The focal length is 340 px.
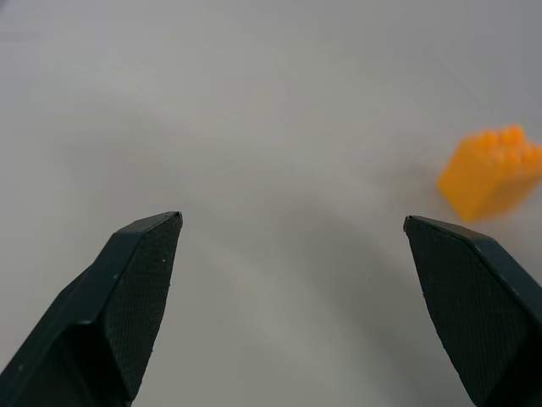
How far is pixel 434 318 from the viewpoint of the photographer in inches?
3.28

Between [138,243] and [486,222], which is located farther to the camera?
[486,222]

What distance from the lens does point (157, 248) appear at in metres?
0.081

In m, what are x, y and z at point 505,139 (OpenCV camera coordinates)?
(0.115, -0.032, 0.162)

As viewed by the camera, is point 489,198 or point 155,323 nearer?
point 155,323

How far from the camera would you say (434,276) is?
85 mm

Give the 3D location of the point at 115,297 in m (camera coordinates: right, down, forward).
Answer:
(-0.028, 0.017, 0.060)

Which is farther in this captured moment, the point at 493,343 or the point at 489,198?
the point at 489,198

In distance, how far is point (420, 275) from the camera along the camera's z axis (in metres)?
0.093

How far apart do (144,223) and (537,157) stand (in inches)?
6.79

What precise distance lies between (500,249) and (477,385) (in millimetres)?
28

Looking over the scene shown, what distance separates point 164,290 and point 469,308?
0.072 meters

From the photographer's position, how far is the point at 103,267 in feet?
0.213

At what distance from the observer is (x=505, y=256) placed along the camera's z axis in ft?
0.227

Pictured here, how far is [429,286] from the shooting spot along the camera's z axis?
0.284ft

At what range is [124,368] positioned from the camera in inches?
2.48

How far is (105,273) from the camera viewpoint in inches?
2.50

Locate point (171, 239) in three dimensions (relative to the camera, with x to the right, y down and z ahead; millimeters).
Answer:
(-28, 10, 94)
